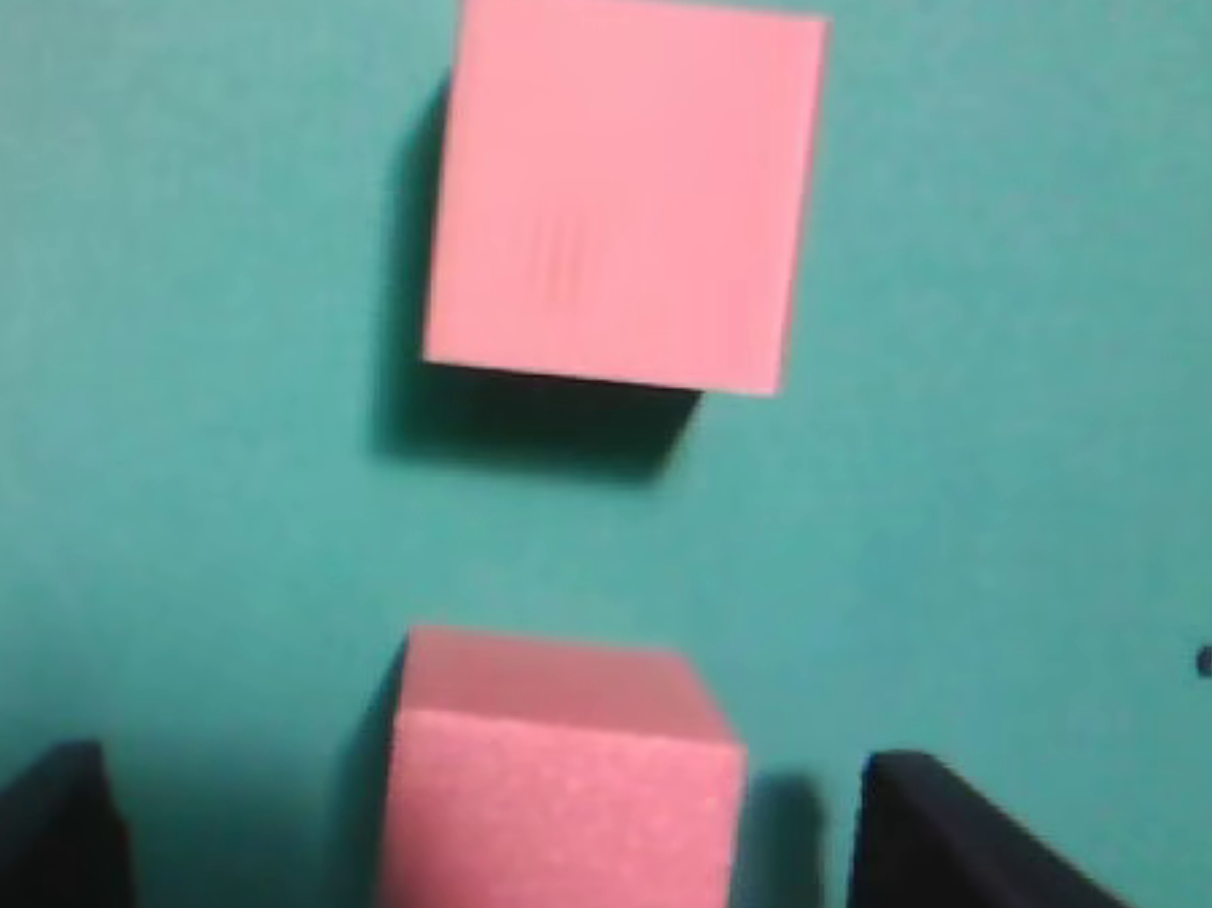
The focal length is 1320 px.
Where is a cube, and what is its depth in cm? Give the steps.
Position in the image: (564, 777)
Edges: (384, 836), (727, 873)
Size in the image = √((727 − 384)² + (873 − 836)²) = 345 px
True size ≈ 3.0 cm
Depth = focal length × true size ÷ size in the image = 1320 × 3.0 ÷ 345 = 11.5 cm
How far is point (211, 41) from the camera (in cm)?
13.6
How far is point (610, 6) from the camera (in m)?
0.109
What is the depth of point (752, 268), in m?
0.111
